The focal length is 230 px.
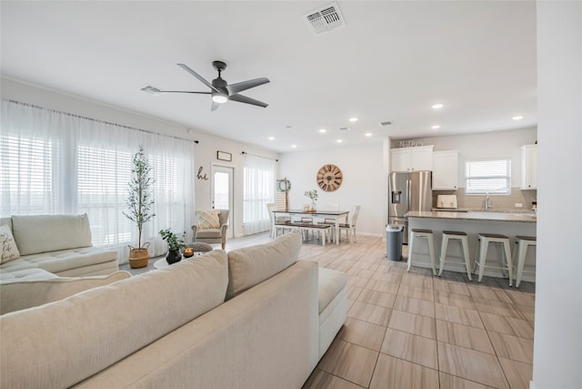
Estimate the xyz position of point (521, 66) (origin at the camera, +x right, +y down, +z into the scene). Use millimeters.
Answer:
(2632, -1454, 2631)

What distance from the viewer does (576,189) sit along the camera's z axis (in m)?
1.09

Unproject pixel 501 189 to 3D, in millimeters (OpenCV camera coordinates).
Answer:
(4911, -106, 5375)

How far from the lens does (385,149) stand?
19.6 ft

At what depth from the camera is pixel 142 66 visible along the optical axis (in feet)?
8.70

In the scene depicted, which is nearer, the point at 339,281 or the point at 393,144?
the point at 339,281

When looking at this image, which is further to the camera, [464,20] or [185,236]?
[185,236]

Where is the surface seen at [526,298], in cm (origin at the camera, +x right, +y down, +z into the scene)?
(277, 122, 271)

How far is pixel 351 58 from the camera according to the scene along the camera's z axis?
248 cm

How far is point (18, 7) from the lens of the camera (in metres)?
1.82

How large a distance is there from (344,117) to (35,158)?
15.6 ft

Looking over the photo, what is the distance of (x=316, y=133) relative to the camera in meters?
5.55

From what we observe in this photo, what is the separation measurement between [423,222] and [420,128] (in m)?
2.40

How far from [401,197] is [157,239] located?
5.52 m

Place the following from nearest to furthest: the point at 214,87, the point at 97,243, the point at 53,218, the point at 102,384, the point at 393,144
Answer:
the point at 102,384, the point at 214,87, the point at 53,218, the point at 97,243, the point at 393,144

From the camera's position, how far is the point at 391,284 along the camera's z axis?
3119 millimetres

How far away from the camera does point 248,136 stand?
5828 mm

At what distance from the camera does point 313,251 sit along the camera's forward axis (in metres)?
4.82

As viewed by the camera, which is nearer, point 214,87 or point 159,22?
point 159,22

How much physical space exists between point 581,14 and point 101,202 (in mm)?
5269

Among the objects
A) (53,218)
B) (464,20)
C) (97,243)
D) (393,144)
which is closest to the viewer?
(464,20)

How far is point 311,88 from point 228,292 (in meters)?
2.88

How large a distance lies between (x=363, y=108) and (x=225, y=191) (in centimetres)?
398
